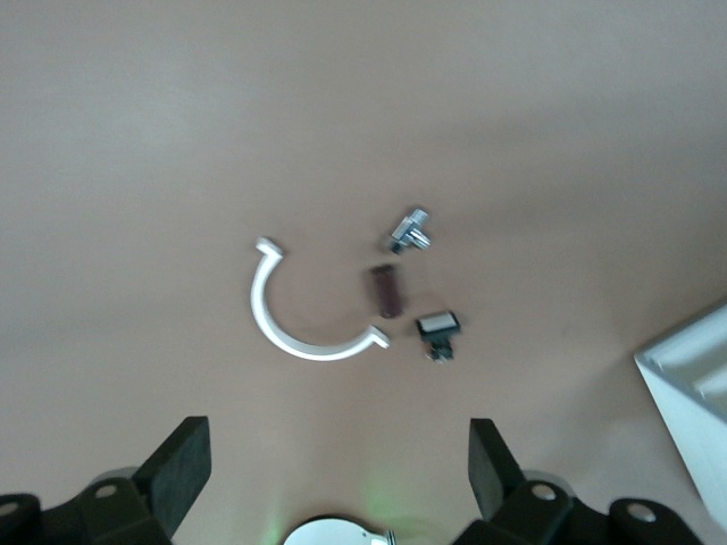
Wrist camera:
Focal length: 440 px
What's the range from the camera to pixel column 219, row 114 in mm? around 464 mm
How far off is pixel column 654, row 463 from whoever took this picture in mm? around 684 mm
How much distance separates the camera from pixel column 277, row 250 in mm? around 510 mm
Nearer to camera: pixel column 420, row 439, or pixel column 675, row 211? pixel column 675, row 211
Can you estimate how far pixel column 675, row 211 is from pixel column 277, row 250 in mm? around 492 mm
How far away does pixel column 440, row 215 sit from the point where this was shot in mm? around 521 mm
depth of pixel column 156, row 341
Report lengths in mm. around 546 mm
